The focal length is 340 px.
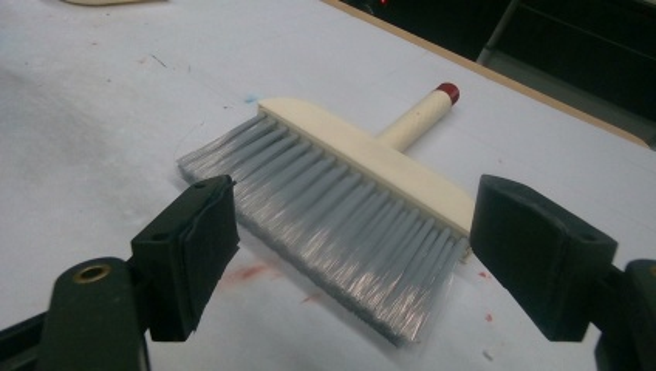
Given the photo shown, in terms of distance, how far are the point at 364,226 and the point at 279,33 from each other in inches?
10.87

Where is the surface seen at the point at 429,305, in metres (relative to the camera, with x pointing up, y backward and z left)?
(-0.055, -0.154, -0.047)

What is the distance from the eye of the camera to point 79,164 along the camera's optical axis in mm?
181

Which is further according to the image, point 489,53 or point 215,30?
point 489,53

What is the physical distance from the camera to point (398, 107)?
0.305 m

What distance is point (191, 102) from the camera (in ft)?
0.796

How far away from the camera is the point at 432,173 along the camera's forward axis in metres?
0.205

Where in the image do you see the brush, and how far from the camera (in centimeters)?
[347,192], 19.1 centimeters

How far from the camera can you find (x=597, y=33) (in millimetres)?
1268

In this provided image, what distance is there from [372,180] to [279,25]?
27.1 centimetres

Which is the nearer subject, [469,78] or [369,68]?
[369,68]

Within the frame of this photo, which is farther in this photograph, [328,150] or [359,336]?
[328,150]

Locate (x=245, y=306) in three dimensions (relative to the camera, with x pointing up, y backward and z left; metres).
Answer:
(-0.053, -0.146, 0.036)

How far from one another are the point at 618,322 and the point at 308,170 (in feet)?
0.502

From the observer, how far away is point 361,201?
0.616 feet

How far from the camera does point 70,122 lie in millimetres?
202

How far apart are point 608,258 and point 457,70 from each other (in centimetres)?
38.4

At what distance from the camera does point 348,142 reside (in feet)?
0.685
